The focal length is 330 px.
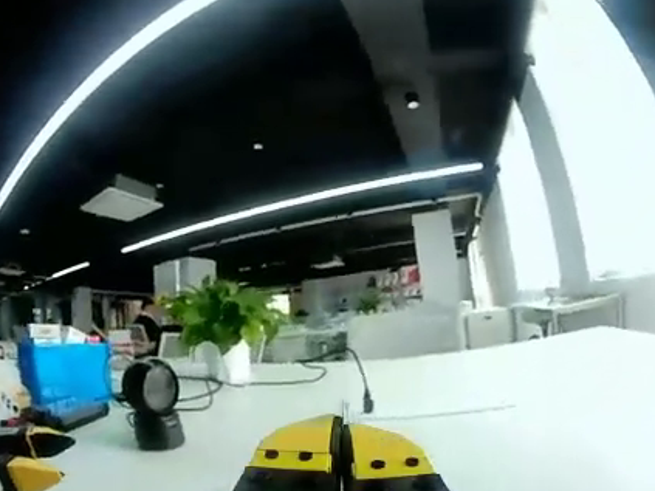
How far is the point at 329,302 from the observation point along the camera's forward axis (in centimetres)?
549.9

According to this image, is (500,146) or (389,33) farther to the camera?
(500,146)

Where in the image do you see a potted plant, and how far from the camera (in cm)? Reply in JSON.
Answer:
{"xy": [222, 322], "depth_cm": 88.8}

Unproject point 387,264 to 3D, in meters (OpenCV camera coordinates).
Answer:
(1.025, 0.315, 5.521)

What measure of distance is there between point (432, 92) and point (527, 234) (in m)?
1.76

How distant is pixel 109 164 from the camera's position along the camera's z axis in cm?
315.1

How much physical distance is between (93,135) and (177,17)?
1956 mm

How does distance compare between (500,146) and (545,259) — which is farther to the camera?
(500,146)

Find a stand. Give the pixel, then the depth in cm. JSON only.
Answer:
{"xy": [152, 408], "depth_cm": 38.1}

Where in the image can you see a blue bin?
(65,374)

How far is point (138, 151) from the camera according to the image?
3054mm

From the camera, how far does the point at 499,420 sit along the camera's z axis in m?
0.36

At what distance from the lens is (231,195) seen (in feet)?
14.06

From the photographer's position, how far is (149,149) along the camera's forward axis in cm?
306.7

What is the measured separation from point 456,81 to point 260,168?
7.656 ft

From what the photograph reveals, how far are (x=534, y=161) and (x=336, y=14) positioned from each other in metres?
2.00

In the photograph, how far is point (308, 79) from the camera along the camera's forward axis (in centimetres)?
250.8

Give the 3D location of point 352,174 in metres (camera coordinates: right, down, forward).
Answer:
(0.303, -0.894, 4.052)

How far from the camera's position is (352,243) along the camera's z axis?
18.464 feet
